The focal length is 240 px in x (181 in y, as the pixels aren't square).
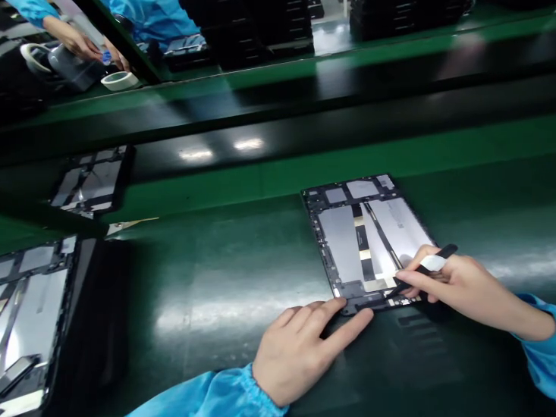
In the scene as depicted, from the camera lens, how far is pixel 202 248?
41.1 centimetres

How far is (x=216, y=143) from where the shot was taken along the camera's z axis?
1194 millimetres

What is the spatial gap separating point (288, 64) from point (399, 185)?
0.726 metres

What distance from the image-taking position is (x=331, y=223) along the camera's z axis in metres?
0.351

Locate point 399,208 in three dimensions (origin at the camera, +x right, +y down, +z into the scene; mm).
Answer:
(182, 0, 340)

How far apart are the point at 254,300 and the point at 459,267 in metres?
0.258

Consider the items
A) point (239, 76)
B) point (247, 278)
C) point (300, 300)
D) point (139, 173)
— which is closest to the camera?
point (300, 300)

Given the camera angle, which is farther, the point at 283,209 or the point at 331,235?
the point at 283,209

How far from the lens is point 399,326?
271 millimetres

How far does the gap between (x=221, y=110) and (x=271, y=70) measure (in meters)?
0.239

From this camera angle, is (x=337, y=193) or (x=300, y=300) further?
(x=337, y=193)

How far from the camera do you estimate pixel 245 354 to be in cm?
31.1

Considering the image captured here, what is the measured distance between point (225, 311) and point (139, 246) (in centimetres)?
21.3

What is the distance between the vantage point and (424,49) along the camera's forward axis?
741 mm

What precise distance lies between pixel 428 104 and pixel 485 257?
927mm

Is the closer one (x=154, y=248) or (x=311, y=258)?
(x=311, y=258)

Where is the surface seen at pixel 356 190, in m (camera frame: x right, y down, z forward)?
(0.126, -0.038, 0.372)

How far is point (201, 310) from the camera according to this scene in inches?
13.82

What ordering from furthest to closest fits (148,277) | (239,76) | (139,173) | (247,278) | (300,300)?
(239,76) → (139,173) → (148,277) → (247,278) → (300,300)

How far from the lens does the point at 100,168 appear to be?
60.1cm

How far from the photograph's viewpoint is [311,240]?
14.55 inches

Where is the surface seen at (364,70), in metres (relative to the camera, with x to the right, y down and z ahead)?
(0.309, -0.656, 0.805)

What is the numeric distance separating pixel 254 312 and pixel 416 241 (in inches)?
9.83
